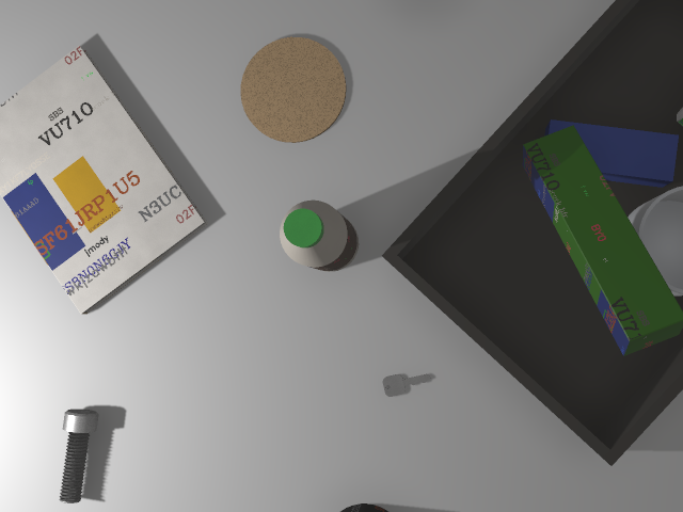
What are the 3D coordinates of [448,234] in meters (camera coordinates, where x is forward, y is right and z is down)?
(0.752, 0.102, -0.021)

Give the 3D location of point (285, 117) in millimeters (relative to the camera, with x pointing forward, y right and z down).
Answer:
(779, -54, -135)

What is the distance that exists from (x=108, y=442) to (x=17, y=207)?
24.8 centimetres

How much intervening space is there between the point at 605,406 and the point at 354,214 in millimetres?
295

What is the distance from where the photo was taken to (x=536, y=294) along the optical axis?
0.74 m

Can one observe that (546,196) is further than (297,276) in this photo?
No

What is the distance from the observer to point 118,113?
79.1 cm

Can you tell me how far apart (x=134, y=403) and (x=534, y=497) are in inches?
15.42

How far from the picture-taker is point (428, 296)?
679mm

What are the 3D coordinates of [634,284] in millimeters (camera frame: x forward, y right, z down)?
(604, 226, 22)

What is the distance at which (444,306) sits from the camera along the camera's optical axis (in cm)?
67.7

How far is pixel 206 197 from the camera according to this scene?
0.79m

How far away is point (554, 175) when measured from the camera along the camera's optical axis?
2.159 feet

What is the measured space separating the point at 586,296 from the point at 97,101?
50.9 cm

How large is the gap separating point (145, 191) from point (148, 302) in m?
0.11

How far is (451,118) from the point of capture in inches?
29.98

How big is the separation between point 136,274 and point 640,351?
0.49 metres

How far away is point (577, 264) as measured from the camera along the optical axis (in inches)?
25.52

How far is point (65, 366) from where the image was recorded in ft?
2.61
